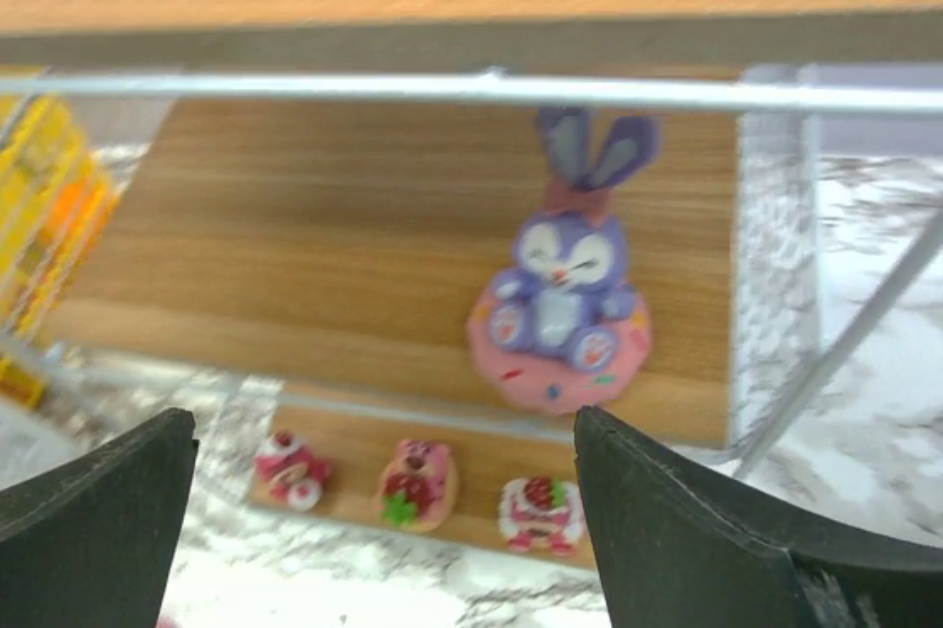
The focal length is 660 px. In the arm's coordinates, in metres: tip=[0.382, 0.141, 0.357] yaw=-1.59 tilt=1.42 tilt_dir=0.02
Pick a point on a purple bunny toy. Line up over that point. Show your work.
Purple bunny toy: at (566, 285)
Going straight down, the gripper lands at: (502, 625)
Offset right in the image ≈ 0.049 m
Offset up in the image ≈ 0.064 m
Image right, in the arm's axes = (cos(yaw), sin(yaw)) = (cos(-1.59), sin(-1.59)) = (-0.019, -1.000)
Image up, in the arm's axes = (-sin(yaw), cos(yaw)) = (1.000, -0.019)
Move = offset right × image right + offset up × image up = 0.049 × (-0.019, -1.000) + 0.064 × (1.000, -0.019) = (0.063, -0.050) m
Target = tip + move = (0.382, 0.141) + (0.063, -0.050) = (0.445, 0.091) m
Length of the move = √(0.063² + (-0.050)²) = 0.080 m
Lined up before moving (within 0.02 m)? 0.080 ≥ 0.02, so no
